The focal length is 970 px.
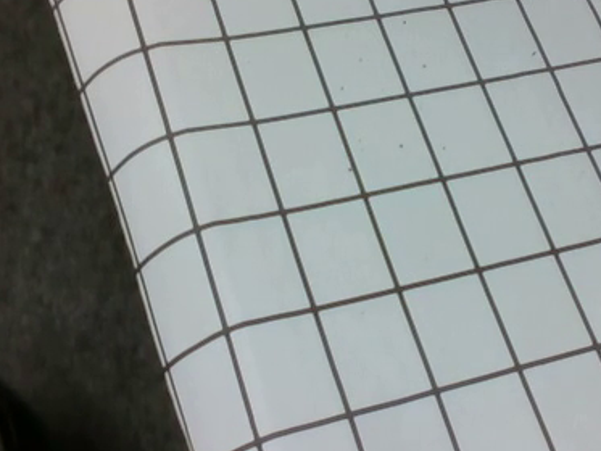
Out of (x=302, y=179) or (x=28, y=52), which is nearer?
(x=302, y=179)

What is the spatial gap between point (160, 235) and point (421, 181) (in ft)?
0.36

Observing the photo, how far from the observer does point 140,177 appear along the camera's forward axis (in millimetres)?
394

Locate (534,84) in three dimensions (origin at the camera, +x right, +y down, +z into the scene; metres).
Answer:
(0.106, -0.064, 0.436)

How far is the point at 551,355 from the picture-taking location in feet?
1.26

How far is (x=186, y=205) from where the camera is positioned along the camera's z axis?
1.277ft

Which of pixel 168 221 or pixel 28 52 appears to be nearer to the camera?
pixel 168 221

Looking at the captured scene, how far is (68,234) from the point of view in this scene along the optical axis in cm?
108.8

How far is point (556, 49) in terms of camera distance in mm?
445

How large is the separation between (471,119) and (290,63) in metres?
0.08

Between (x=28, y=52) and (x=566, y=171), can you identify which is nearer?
(x=566, y=171)

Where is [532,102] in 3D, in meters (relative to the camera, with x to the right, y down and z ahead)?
(0.104, -0.055, 0.432)

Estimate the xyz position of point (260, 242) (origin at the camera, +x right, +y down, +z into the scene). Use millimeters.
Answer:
(-16, 7, 387)

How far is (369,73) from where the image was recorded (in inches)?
16.79

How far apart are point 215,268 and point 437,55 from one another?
0.472 ft

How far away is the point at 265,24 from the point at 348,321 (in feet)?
0.46

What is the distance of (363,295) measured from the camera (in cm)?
38.3

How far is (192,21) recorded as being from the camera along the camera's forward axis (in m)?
0.42

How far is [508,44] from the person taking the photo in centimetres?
44.3

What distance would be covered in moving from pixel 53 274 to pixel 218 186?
715mm

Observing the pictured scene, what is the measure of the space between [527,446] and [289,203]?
0.13 m
